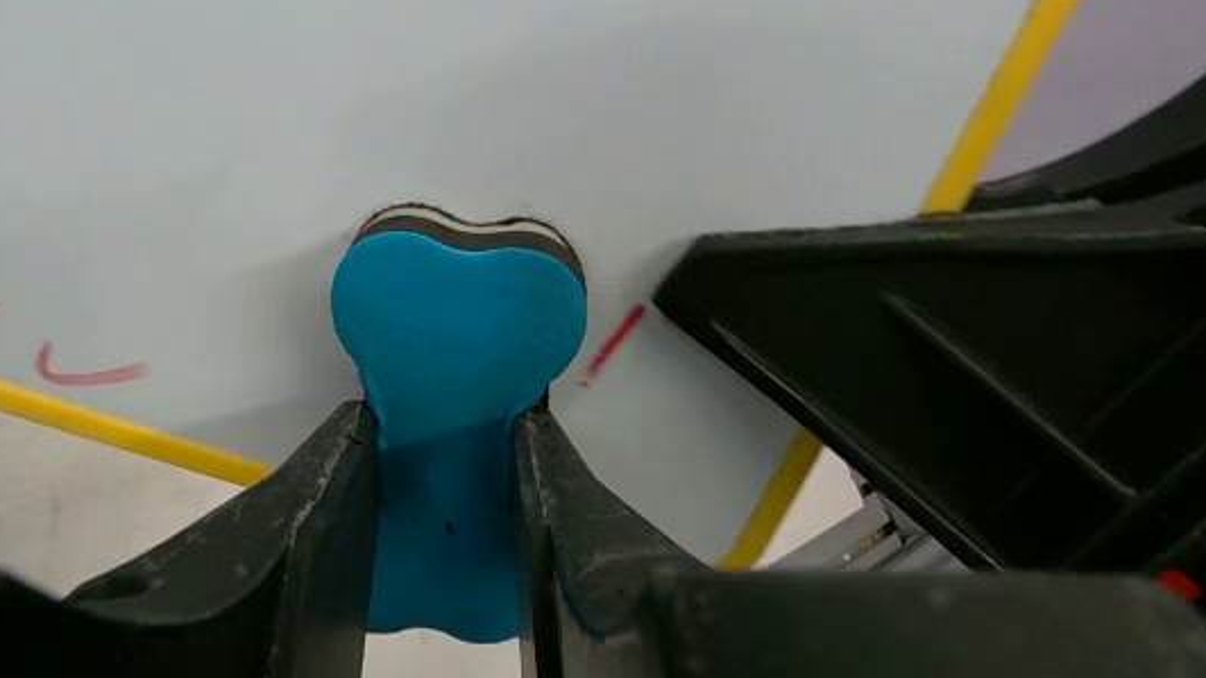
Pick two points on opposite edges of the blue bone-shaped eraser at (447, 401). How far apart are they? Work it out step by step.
True span ≈ 6.8 cm
Opposite edges: (422, 628), (468, 224)
Apparent span = √((468 - 422)² + (628 - 224)²) = 407 px
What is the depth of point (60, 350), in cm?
14.8
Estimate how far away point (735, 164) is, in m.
0.14
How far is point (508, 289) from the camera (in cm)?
12.9
